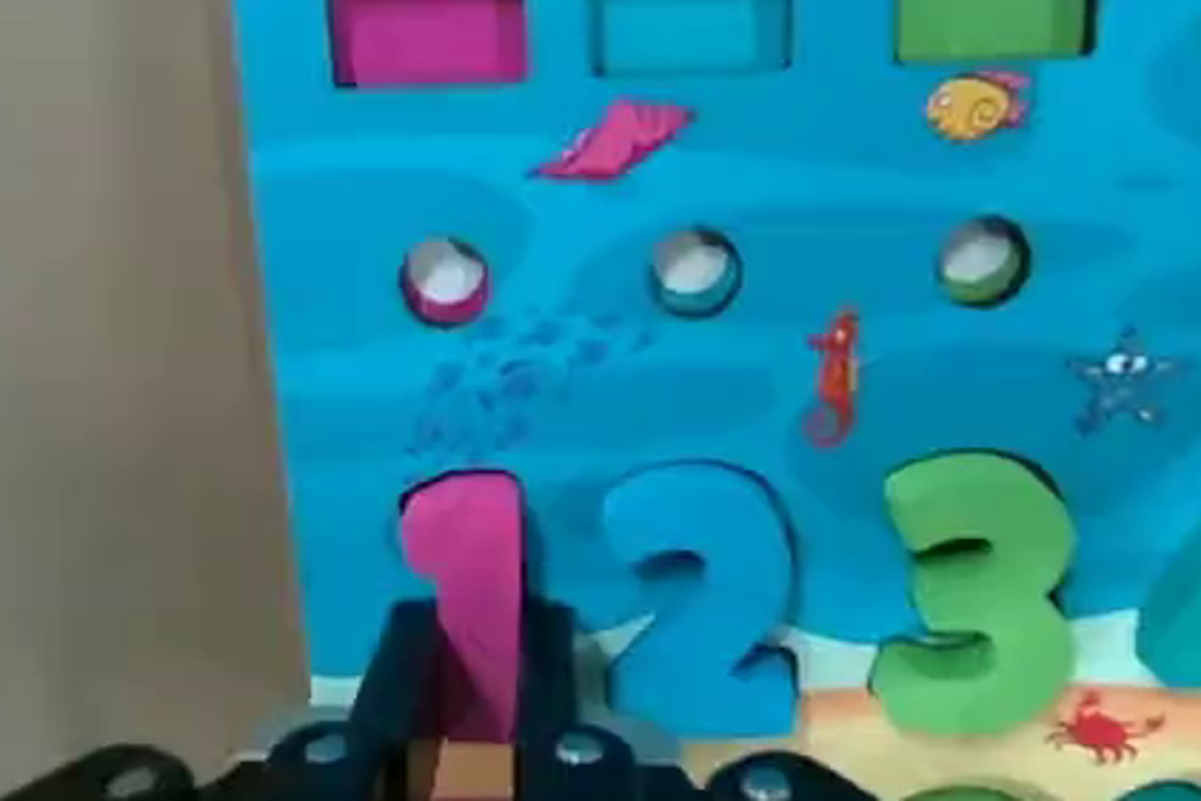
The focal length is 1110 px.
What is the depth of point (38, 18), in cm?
14.8
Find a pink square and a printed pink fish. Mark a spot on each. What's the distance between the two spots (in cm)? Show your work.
Pink square: at (403, 29), depth ≈ 14.4 cm
Printed pink fish: at (631, 129), depth ≈ 14.4 cm
Gap in the image plane ≈ 3.2 cm
Depth gap = 14.4 - 14.4 = 0.0 cm
Total distance = √(gap in the image plane² + depth gap²) = √(3.2² + 0.0²) = 3.2 cm
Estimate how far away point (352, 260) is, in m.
0.149
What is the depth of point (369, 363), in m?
0.153
